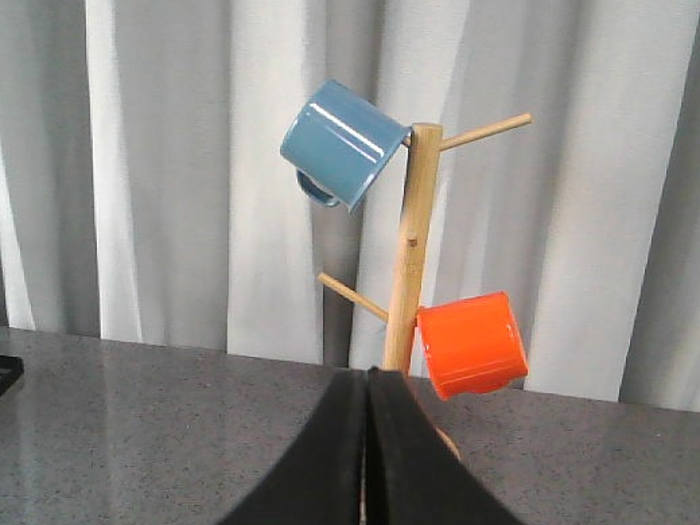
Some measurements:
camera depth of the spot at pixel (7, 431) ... 56.5 centimetres
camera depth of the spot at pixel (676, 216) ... 61.9 centimetres
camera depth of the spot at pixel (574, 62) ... 57.8 centimetres
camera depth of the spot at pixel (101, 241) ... 67.4 centimetres
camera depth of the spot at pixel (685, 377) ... 66.7 centimetres
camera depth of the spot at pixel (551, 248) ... 63.3 centimetres
